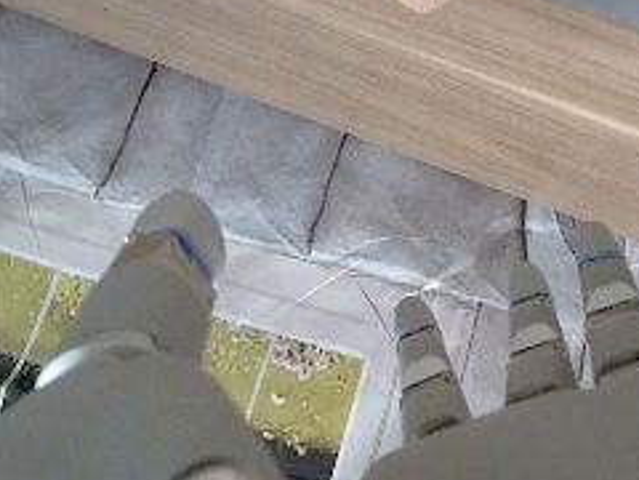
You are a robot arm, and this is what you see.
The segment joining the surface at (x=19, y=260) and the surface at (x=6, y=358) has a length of 74 millimeters.
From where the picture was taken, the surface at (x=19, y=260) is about 557 millimeters away.
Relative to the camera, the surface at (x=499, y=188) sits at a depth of 497 millimeters.
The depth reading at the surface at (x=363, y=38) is 375 millimeters.
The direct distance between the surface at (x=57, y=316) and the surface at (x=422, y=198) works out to 309 millimeters.
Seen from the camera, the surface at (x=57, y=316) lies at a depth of 541 millimeters.
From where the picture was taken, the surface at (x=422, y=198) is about 507 millimeters away.
